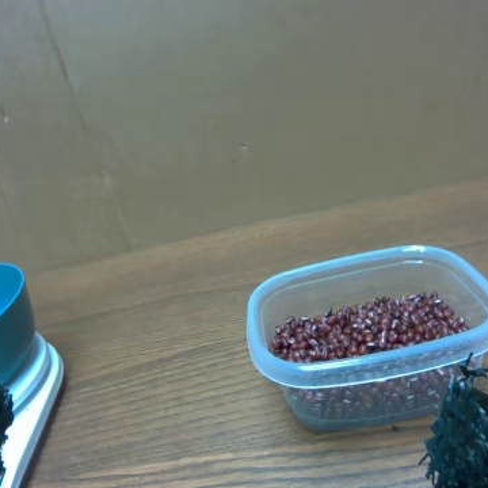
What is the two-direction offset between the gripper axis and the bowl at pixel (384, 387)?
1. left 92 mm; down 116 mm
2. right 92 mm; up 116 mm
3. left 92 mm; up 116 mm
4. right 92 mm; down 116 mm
4

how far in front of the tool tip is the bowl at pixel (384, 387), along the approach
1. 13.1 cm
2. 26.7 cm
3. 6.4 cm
1

